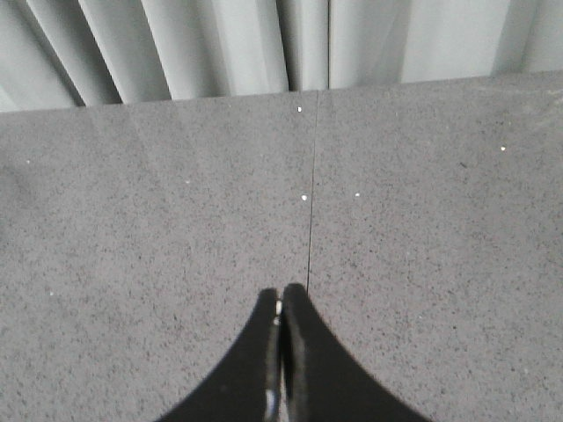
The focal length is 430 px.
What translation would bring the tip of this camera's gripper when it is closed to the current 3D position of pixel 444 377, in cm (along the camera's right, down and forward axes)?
(12.1, 10.0, 20.9)

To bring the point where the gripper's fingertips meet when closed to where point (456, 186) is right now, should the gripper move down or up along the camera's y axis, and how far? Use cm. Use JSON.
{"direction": "up", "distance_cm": 4.7}

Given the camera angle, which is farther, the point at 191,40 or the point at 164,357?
the point at 191,40

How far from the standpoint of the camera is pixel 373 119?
1.890ft

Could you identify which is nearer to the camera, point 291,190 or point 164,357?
point 164,357

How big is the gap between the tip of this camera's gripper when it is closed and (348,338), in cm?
26.1

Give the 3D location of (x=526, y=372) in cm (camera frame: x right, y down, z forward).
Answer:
(18.2, 12.6, 32.0)

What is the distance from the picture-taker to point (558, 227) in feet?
1.348

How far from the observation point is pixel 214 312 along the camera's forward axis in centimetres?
39.3

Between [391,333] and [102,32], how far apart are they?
0.568 meters

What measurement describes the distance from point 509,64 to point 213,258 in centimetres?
50.1

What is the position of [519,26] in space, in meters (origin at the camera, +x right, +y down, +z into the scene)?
(0.320, -0.232, 0.581)

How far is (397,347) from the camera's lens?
346 mm

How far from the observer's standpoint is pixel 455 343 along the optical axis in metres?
0.343

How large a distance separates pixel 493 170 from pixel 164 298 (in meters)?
0.370

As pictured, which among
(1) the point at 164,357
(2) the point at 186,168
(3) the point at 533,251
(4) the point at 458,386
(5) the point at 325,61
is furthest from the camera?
(5) the point at 325,61

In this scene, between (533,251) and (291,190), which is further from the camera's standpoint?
(291,190)

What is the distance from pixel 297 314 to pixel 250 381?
0.026 metres

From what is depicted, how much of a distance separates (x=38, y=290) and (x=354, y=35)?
49.5cm

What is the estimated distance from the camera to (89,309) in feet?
1.360

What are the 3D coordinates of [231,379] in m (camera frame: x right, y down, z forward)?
(-0.008, 0.029, 0.072)

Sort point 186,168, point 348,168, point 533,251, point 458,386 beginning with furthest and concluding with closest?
point 186,168
point 348,168
point 533,251
point 458,386

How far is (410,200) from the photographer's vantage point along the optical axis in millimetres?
460

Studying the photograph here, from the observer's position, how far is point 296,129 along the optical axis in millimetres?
583

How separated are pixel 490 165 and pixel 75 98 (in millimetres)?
635

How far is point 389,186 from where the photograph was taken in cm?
48.0

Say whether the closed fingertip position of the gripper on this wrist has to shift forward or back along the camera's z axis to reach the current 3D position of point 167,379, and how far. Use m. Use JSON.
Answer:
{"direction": "forward", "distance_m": 0.236}
